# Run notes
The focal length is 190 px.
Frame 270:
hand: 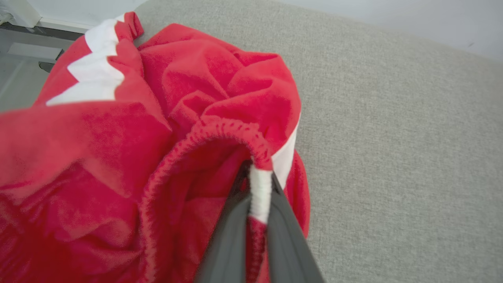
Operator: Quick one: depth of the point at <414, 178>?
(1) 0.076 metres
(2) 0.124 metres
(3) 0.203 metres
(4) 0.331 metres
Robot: (2)
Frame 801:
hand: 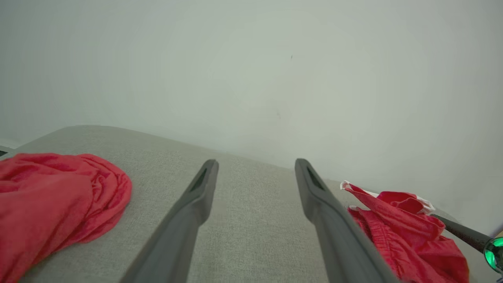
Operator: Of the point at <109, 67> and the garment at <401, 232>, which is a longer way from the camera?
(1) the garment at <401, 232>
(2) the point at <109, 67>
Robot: (2)
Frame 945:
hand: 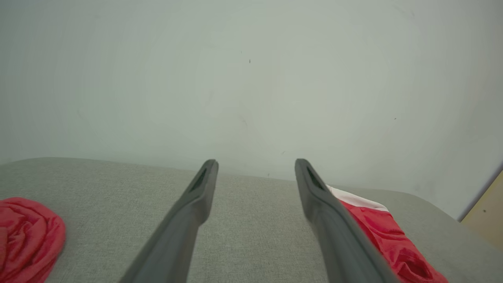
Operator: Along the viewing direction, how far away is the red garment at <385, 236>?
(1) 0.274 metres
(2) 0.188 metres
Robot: (1)
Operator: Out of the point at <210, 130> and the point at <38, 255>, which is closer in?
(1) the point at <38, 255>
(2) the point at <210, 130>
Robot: (1)
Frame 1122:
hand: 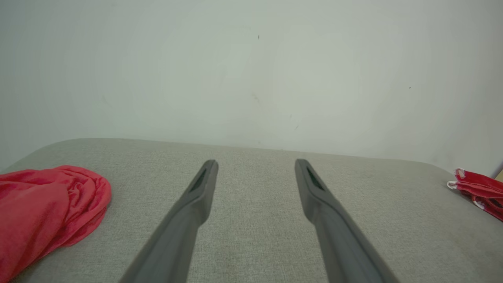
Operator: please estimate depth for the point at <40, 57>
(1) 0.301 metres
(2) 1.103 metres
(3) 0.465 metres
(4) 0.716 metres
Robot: (3)
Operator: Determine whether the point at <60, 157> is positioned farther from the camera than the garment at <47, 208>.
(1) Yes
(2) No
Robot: (1)
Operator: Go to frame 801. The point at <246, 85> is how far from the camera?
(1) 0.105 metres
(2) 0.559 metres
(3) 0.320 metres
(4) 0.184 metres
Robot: (2)
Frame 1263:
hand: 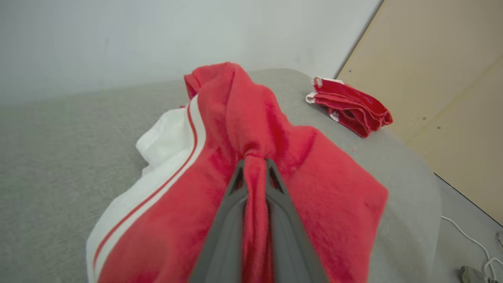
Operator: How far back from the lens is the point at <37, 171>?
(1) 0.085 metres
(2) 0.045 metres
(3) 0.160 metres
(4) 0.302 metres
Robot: (3)
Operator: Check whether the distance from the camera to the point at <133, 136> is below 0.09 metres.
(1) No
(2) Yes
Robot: (1)
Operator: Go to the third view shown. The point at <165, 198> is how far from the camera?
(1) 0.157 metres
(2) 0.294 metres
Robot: (2)
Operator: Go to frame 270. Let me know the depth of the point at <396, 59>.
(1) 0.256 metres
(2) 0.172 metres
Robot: (2)
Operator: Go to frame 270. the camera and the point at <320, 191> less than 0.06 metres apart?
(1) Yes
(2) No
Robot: (2)
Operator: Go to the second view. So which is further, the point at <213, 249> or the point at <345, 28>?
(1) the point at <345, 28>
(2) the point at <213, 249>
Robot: (1)
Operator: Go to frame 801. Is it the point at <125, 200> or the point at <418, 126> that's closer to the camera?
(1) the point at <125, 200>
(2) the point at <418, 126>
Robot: (1)
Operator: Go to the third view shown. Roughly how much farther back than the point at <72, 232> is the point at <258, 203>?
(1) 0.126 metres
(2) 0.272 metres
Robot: (1)
